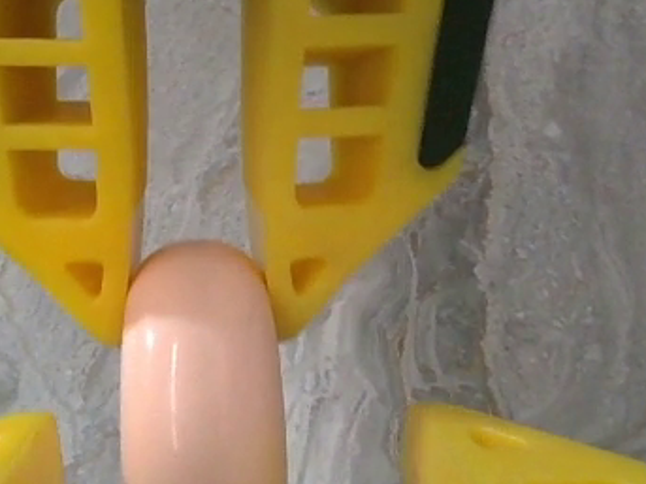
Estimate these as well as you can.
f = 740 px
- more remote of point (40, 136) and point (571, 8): point (571, 8)
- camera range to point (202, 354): 3.4 inches
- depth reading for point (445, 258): 15.0 inches
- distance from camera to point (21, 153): 3.4 inches
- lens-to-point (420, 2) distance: 3.3 inches
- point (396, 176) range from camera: 3.7 inches
